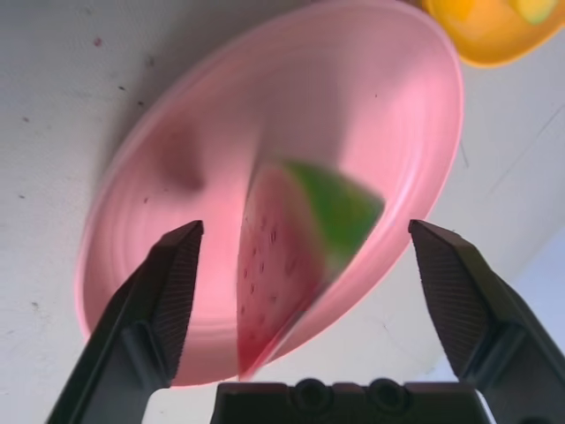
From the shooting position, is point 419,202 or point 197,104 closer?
point 197,104

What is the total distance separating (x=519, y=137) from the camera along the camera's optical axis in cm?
23.3

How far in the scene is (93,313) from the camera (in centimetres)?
13.6

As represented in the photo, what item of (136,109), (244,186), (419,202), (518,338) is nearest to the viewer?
(518,338)

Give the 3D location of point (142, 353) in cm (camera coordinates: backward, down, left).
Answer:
(-8.1, 3.3, 3.2)

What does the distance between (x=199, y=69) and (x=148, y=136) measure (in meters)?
0.026

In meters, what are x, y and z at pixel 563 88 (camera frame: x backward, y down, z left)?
(-0.226, -0.081, -0.188)

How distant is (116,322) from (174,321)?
0.059 feet

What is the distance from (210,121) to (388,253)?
0.151 metres

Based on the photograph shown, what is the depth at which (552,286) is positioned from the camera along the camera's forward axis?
18.82 inches

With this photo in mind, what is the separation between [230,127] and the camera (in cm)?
12.3

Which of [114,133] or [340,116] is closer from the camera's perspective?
[114,133]

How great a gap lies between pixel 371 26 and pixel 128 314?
0.389ft

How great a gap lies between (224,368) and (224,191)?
0.108 m

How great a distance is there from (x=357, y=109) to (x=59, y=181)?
0.113 m

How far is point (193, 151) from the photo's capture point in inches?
4.76

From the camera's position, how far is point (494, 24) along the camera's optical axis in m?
0.143

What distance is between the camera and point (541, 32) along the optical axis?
0.494 ft

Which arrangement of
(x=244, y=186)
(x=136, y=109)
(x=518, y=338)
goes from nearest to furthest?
(x=518, y=338), (x=136, y=109), (x=244, y=186)

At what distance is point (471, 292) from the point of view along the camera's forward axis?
8.2 centimetres

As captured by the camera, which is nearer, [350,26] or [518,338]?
[518,338]

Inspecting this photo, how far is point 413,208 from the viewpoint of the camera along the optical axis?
8.15 inches

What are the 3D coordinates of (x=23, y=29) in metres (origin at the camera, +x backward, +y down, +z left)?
(-0.081, -0.043, 0.060)
